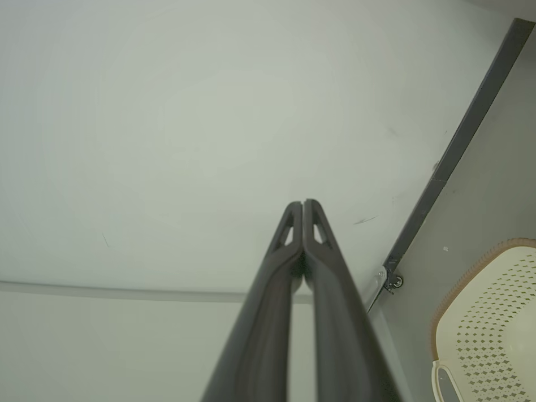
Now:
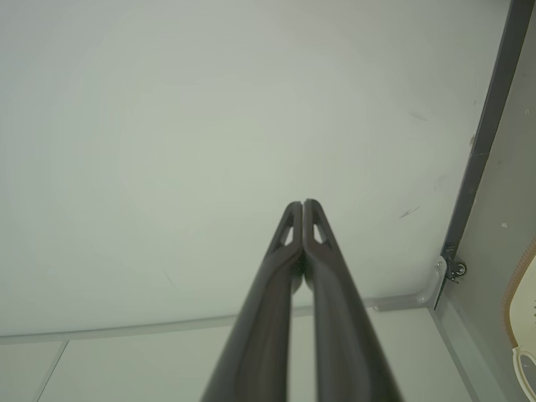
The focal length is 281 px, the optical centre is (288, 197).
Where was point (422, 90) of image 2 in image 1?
[404, 108]
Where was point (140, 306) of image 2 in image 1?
[68, 266]
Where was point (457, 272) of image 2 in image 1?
[394, 284]
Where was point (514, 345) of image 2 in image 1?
[435, 358]
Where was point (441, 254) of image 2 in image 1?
[383, 264]
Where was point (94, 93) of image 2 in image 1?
[64, 20]
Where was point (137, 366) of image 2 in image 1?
[53, 328]
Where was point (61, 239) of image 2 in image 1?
out of view
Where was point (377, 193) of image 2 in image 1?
[340, 196]
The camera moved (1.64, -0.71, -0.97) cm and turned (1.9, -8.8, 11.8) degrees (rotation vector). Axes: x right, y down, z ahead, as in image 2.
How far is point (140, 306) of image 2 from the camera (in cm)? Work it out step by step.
Match in image 1: (68, 266)
Lens distortion: too large to triangulate
Depth by eye ≈ 85.2 cm
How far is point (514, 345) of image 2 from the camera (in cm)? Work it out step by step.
Match in image 1: (435, 358)
Lens distortion: too large to triangulate
Depth by eye ≈ 42.5 cm
